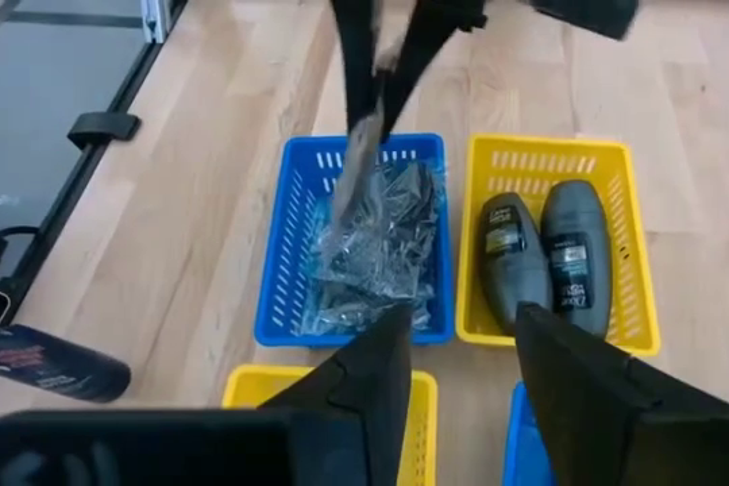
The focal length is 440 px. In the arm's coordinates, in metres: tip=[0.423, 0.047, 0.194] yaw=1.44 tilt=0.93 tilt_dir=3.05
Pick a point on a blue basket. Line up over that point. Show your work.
Blue basket: at (312, 166)
Where the gripper would land: (453, 444)
Offset right in the image ≈ -0.100 m
Offset up in the image ≈ 0.184 m
Image right, in the arm's axes = (cos(yaw), sin(yaw)) = (cos(1.44), sin(1.44)) = (0.130, 0.991)
Image up, in the arm's axes = (-sin(yaw), cos(yaw)) = (-0.991, 0.130)
Move = offset right * image right + offset up * image up = -0.100 * (0.130, 0.991) + 0.184 * (-0.991, 0.130) = (-0.195, -0.075) m
New position = tip + move = (0.423, 0.047) + (-0.195, -0.075) = (0.228, -0.028) m
Length of the move = sqrt((-0.195)^2 + (-0.075)^2) = 0.209 m
Lined up to begin with (within 0.02 m)? 0.209 >= 0.02, so no
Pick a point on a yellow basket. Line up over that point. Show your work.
Yellow basket: at (519, 164)
Where the gripper would land: (453, 444)
Offset right in the image ≈ 0.054 m
Offset up in the image ≈ 0.184 m
Image right, in the arm's axes = (cos(yaw), sin(yaw)) = (cos(1.44), sin(1.44)) = (0.130, 0.991)
Image up, in the arm's axes = (-sin(yaw), cos(yaw)) = (-0.991, 0.130)
Move = offset right * image right + offset up * image up = 0.054 * (0.130, 0.991) + 0.184 * (-0.991, 0.130) = (-0.175, 0.077) m
New position = tip + move = (0.423, 0.047) + (-0.175, 0.077) = (0.248, 0.124) m
Length of the move = sqrt((-0.175)^2 + 0.077^2) = 0.191 m
Lined up to begin with (within 0.02 m)? 0.191 >= 0.02, so no
